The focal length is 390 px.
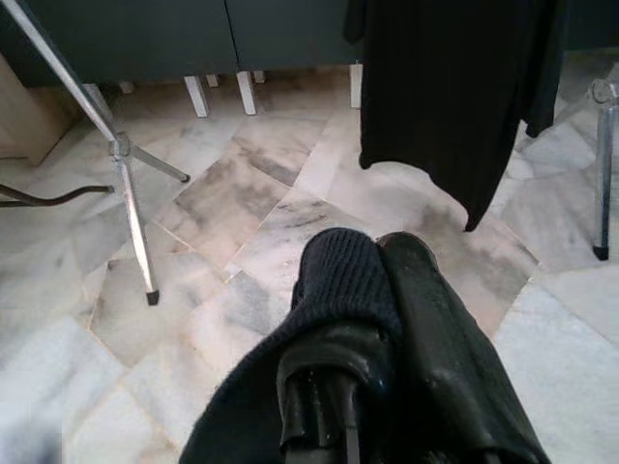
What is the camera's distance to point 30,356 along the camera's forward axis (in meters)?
0.871

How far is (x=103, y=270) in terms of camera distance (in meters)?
1.011

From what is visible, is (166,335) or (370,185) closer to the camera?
(166,335)

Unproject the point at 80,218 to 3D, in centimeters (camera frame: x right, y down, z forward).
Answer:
(-68.5, -2.4, 115.8)

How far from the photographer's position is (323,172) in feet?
3.948

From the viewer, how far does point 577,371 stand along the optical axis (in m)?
0.747

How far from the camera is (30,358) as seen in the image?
86.8 centimetres

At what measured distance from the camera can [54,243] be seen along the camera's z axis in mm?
1099

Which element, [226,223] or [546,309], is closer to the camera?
[546,309]

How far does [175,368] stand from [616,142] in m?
1.379

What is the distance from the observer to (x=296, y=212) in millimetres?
1099

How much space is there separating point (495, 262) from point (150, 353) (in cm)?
81.7

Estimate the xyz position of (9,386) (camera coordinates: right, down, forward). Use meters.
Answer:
(-0.643, 0.341, 0.832)

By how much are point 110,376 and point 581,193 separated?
4.083 ft

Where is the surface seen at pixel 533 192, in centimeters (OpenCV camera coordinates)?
(61.3, -9.4, 106.5)

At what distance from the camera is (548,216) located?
3.294 ft

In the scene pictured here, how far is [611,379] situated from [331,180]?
796 mm

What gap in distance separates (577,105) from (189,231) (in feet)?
3.363

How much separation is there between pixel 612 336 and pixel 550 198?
15.60 inches

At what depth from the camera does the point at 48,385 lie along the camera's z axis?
82.1 centimetres
